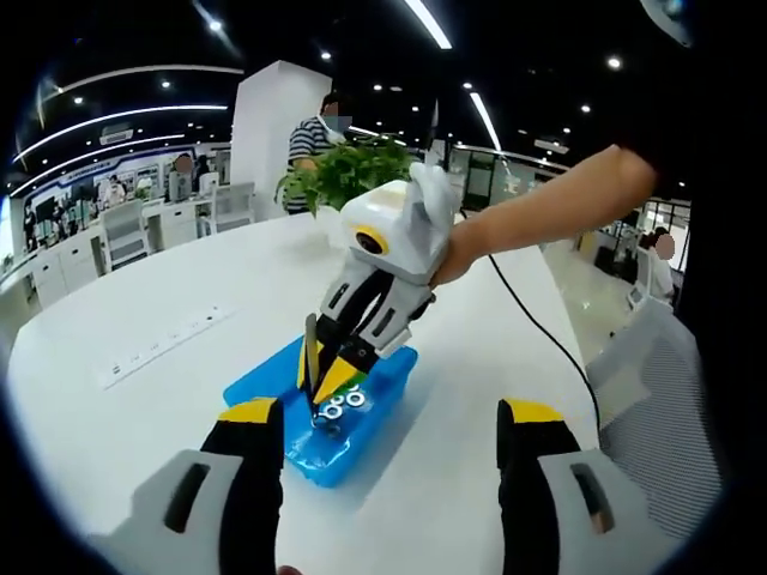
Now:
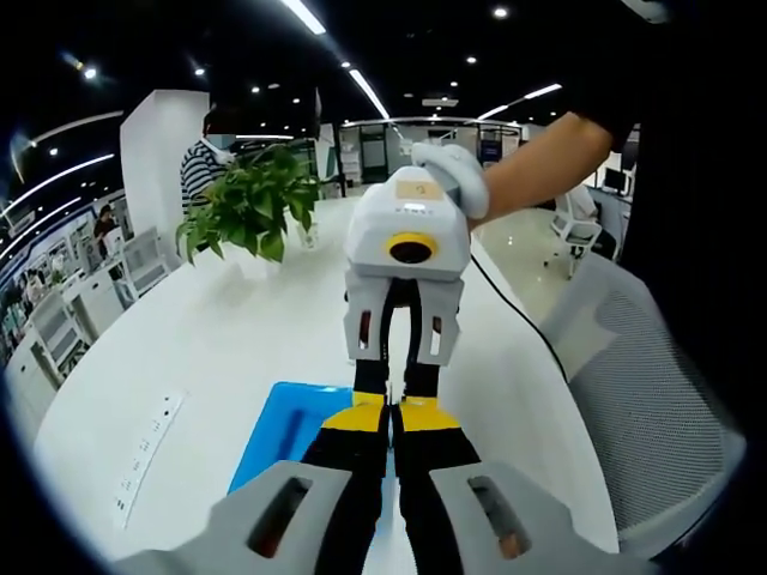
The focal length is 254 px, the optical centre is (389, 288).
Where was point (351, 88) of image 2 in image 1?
[469, 110]
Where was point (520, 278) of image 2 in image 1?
[583, 342]
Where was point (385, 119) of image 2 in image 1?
[496, 150]
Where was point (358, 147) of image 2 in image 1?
[466, 172]
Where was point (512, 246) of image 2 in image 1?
[587, 311]
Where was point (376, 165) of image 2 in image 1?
[479, 194]
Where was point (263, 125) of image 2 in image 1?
[379, 123]
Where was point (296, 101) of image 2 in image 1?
[415, 109]
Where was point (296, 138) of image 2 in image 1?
[408, 146]
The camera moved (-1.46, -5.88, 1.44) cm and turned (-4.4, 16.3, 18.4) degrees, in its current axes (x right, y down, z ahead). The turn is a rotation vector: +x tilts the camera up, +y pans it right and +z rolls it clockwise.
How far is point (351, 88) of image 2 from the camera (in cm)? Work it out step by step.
Match in image 1: (469, 110)
Lens distortion: too large to triangulate
Depth ≈ 361.1 cm
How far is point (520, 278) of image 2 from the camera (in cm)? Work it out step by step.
Match in image 1: (583, 342)
Lens distortion: too large to triangulate
Depth ≈ 209.0 cm
